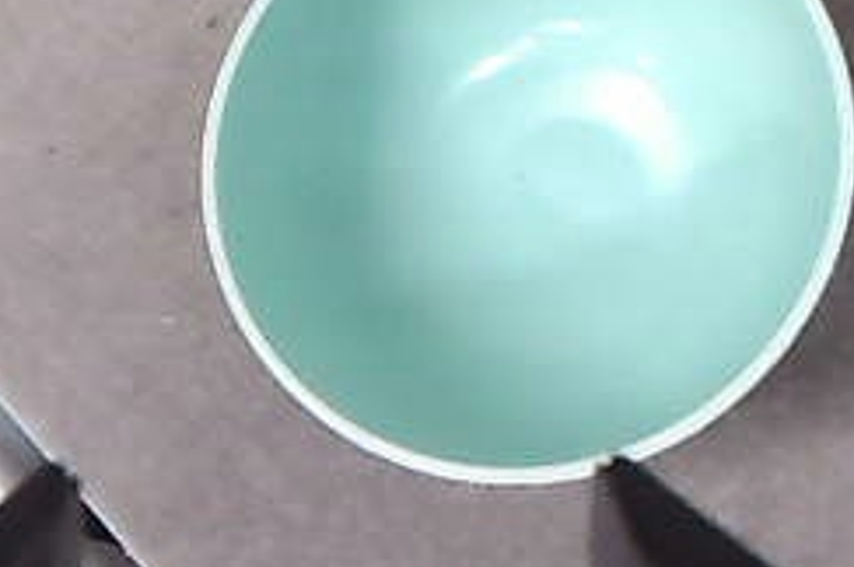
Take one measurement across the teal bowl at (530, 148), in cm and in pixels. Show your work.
True size ≈ 12.3 cm
Edge pixels: (214, 266), (842, 57)
Size in the image = √((842 - 214)² + (266 - 57)²) = 662 px
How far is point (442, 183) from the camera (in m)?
0.341
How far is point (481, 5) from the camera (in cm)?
33.3
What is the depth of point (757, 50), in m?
0.310
